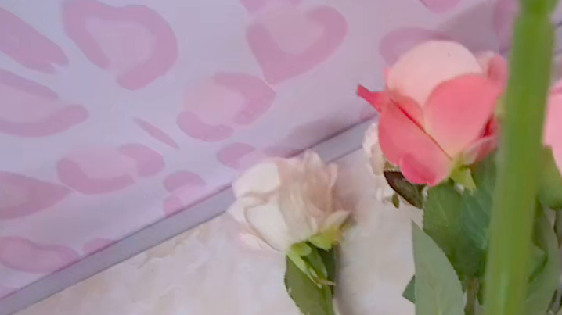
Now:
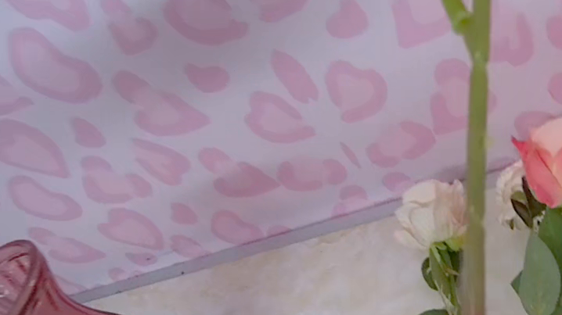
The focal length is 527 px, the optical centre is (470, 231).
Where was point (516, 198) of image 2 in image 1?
[390, 168]
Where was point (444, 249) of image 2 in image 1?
[309, 251]
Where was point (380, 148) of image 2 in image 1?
[197, 117]
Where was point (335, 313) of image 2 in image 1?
out of view
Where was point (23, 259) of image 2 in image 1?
out of view
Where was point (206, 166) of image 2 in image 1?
out of view
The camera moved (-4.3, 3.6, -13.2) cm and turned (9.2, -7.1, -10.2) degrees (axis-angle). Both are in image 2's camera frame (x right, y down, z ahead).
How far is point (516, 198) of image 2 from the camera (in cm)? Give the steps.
Match in image 1: (390, 168)
Lens distortion: small
Corrected for the turn = (390, 168) rotated by (-9.2, 7.1, 10.2) degrees = (461, 246)
Shift in x = 461 - 516 = -55 px
Pixels from centre = 461 - 470 = -9 px
Depth = (focal length · move right - pixels from centre · move ahead) / shift = (527 · (-4.3) - (-9) · (-13.2)) / (-55) = (-2266.1 - 118.8) / (-55) = -2384.9 / (-55) = 43.4 cm
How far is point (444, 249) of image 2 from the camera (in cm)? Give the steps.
Match in image 1: (309, 251)
Lens distortion: small
Corrected for the turn = (309, 251) rotated by (-9.2, 7.1, 10.2) degrees = (368, 312)
Shift in x = 368 - 444 = -76 px
Pixels from centre = 368 - 470 = -102 px
Depth = (focal length · move right - pixels from centre · move ahead) / shift = (527 · (-4.3) - (-102) · (-13.2)) / (-76) = (-2266.1 - 1346.4) / (-76) = -3612.5 / (-76) = 47.5 cm
